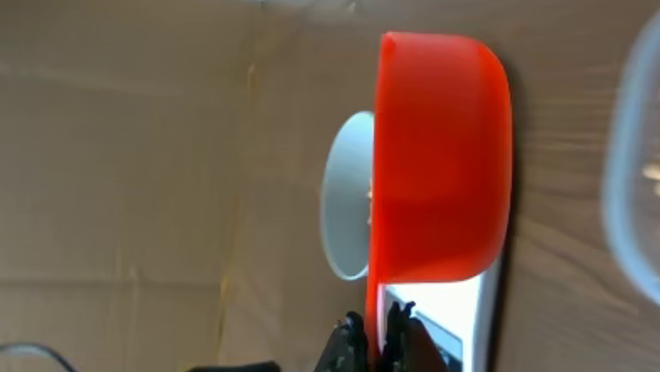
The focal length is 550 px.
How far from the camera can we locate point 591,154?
0.297 m

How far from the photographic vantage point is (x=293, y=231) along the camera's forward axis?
2.586 feet

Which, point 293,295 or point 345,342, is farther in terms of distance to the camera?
point 293,295

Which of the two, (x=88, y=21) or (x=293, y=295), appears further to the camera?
(x=88, y=21)

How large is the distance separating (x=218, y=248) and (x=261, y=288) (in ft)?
0.932

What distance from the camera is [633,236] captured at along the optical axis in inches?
7.49

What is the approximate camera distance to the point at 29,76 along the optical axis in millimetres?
1017

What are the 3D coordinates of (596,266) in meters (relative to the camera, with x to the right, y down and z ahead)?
(0.145, 0.044, 0.289)

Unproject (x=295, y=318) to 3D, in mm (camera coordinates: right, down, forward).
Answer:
(-45, 179, 746)

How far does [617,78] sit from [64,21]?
1.007m

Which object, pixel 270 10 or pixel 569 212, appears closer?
pixel 569 212

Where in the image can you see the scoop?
[441, 160]

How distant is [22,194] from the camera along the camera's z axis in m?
1.041

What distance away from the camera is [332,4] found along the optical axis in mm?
723

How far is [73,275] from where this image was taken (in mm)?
1086

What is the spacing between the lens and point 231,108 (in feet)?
3.748

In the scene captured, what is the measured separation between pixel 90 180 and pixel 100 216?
71mm

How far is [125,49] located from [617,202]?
1.033m
